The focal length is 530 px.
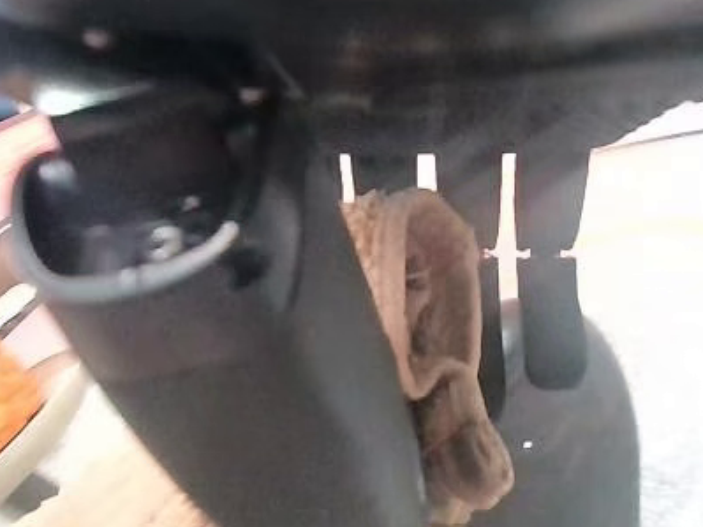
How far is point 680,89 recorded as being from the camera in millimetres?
58

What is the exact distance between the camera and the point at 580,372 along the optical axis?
4.31 inches

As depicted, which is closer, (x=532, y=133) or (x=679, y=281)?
(x=532, y=133)

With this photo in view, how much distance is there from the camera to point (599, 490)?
5.46 inches

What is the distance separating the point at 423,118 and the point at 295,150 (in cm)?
1.7

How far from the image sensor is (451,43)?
5.5 cm

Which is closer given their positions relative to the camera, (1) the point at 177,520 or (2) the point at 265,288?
(2) the point at 265,288

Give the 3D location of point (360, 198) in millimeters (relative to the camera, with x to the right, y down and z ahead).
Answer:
(2, -11, 91)

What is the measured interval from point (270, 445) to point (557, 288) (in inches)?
2.43

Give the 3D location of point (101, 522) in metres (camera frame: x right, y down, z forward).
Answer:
(-0.055, 0.057, 0.121)

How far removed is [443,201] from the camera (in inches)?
3.53

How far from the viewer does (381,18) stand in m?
0.052

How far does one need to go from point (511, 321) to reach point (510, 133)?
0.169ft

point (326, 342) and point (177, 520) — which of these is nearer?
point (326, 342)

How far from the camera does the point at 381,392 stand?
7.7 cm

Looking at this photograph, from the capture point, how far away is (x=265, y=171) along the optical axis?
0.060 meters
